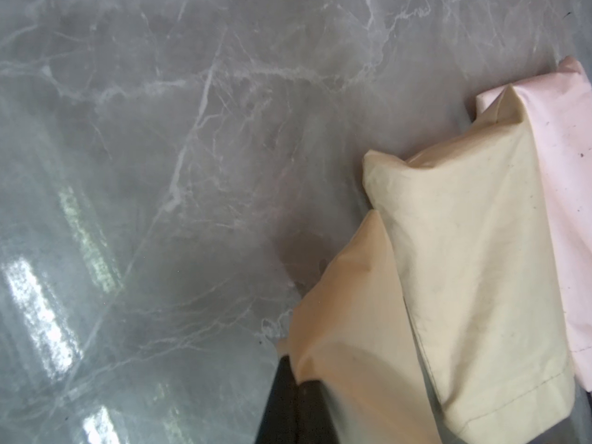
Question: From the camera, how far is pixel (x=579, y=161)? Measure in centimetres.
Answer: Around 18.3 cm

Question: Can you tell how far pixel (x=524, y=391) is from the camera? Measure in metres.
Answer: Around 0.170 m

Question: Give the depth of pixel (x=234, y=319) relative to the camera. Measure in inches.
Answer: Around 5.5 in

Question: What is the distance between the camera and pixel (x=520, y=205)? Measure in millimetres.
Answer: Around 138 mm

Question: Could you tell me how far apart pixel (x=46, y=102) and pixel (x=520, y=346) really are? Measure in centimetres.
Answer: Around 23.0 cm

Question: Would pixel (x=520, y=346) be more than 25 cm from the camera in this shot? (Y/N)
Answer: N

